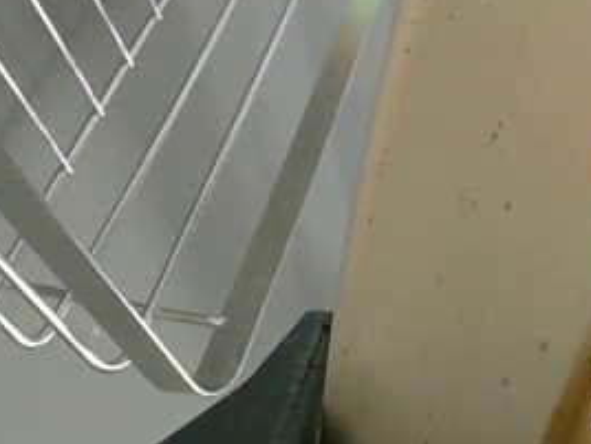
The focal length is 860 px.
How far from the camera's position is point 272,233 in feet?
0.96

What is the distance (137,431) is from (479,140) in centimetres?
37.3

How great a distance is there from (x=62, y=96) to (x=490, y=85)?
0.31 metres

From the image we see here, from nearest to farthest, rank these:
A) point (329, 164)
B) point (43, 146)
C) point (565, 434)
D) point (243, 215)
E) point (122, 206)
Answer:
point (565, 434) → point (43, 146) → point (122, 206) → point (243, 215) → point (329, 164)

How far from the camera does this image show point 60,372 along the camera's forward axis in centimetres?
36.9

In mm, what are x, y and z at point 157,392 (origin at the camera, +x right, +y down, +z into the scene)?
(-68, 84, 438)

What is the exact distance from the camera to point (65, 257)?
199 millimetres

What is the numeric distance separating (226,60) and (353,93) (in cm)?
19.7

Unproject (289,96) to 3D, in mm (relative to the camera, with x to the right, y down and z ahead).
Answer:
(-3, -81, 561)

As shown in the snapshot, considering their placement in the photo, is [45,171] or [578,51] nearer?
[578,51]

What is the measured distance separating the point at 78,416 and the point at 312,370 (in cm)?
29.3

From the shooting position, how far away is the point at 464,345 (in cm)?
7.9

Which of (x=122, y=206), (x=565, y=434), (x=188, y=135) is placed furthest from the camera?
(x=188, y=135)

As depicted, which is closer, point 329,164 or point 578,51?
point 578,51

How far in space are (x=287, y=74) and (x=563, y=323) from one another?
0.50 meters

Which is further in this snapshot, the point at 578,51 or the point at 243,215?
the point at 243,215

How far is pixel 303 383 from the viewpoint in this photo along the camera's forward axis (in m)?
0.11

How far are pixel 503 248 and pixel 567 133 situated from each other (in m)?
0.01

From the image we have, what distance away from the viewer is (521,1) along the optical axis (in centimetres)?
7.6

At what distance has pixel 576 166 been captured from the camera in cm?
6.9

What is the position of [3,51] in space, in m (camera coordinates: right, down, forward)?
(-0.107, -0.063, 0.329)

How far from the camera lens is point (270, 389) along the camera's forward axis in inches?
4.10

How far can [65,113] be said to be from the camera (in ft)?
1.19
